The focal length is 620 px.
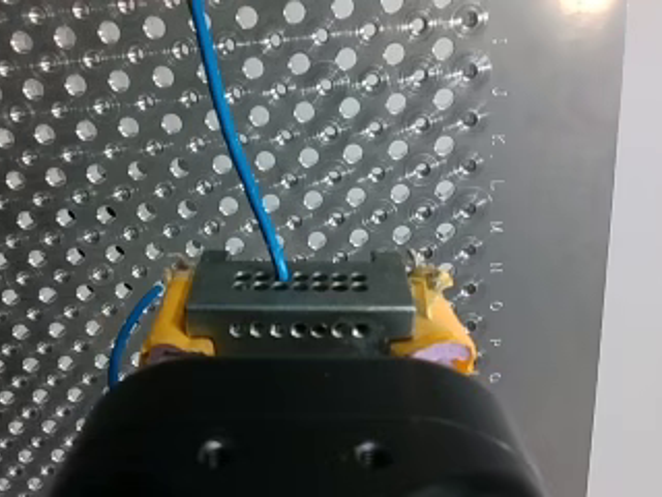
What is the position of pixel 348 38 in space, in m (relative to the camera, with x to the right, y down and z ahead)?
(0.007, -0.087, 0.260)

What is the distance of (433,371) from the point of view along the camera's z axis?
0.281 feet

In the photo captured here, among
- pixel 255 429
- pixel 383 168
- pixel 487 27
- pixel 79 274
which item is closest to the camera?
pixel 255 429

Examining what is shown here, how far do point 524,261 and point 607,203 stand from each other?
43 millimetres

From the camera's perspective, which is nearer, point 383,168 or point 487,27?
point 487,27

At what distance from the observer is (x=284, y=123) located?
27.4 cm

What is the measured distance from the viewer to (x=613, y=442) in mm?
345

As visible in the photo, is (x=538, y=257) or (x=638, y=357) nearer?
(x=538, y=257)

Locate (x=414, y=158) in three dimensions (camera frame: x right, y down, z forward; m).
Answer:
(0.037, -0.040, 0.278)

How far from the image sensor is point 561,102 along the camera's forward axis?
0.877ft

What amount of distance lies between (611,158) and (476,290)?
8.2 cm

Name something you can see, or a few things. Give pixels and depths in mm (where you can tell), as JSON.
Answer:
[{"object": "table", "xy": [15, 156], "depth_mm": 283}, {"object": "grey connector", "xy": [298, 303], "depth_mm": 116}, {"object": "blue cable", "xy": [236, 156]}]

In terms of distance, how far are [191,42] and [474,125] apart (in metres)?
0.126

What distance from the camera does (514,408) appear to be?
1.062 feet

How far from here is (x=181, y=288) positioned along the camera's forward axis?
12.5 cm

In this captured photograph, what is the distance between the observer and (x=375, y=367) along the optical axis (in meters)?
0.086

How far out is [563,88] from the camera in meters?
0.265

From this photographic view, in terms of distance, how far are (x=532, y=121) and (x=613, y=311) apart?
11.1 centimetres
